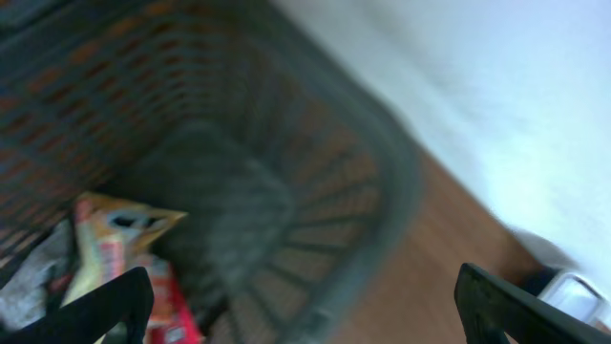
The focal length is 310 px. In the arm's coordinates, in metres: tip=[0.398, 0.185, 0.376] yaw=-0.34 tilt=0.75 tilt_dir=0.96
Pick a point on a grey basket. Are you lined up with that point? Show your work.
Grey basket: pixel (179, 108)
Where the gripper would land if lowered straight down: (243, 261)
Offset right in the picture ≈ -0.105 m
Offset up in the picture ≈ 0.211 m
Picture right, in the arm's axes = (cos(yaw), sin(yaw)) = (cos(-0.34), sin(-0.34)) = (0.943, -0.333)
Picture up, in the arm's axes = (-sin(yaw), cos(yaw)) = (0.333, 0.943)
Move = offset right × picture right + offset up × picture up = -0.105 × (0.943, -0.333) + 0.211 × (0.333, 0.943) = (-0.029, 0.234) m
Goal = tip + move = (0.398, 0.185) + (-0.029, 0.234) = (0.369, 0.419) m
Distance to move = √((-0.029)² + 0.234²) = 0.236 m
Lined up (within 0.02 m)? 0.236 ≥ 0.02, so no
